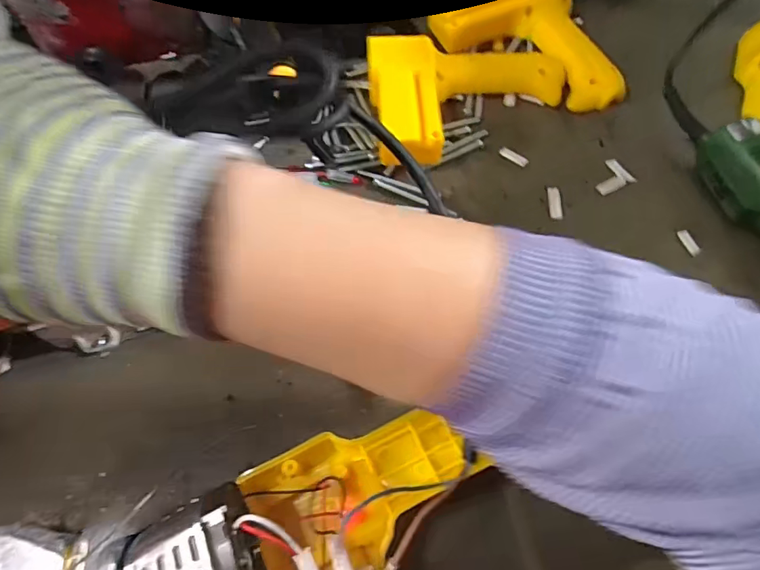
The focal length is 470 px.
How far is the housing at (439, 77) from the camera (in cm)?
34.9
